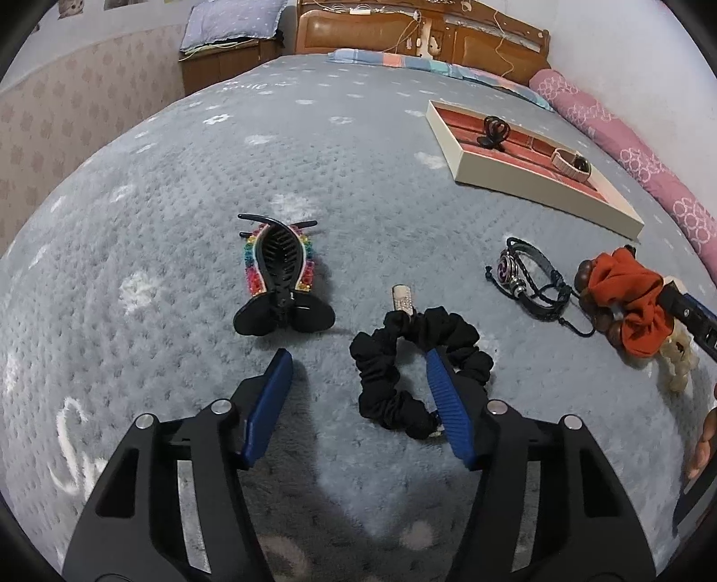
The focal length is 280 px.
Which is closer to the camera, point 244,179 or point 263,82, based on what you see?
point 244,179

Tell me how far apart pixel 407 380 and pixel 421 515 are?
6.4cm

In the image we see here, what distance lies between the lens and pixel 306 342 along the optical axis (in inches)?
5.17

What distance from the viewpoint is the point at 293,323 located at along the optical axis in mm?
130

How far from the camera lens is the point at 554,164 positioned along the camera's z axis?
0.352m

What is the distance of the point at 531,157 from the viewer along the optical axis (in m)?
0.354

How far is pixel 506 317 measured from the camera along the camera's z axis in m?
0.153

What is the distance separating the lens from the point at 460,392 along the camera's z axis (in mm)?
79

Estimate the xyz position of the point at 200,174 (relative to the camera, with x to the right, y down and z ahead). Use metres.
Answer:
(-0.154, -0.108, 0.222)

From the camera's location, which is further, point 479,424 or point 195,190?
point 195,190

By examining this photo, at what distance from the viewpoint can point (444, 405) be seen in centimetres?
8.4

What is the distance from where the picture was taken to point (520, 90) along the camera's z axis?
1.085 metres

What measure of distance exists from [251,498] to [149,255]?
16.4 centimetres

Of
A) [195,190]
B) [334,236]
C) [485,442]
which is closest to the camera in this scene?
[485,442]

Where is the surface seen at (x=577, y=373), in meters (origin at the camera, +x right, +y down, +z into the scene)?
(0.139, 0.056, 0.128)

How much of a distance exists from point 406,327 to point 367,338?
1.9cm

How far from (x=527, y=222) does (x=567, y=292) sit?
9.5 centimetres
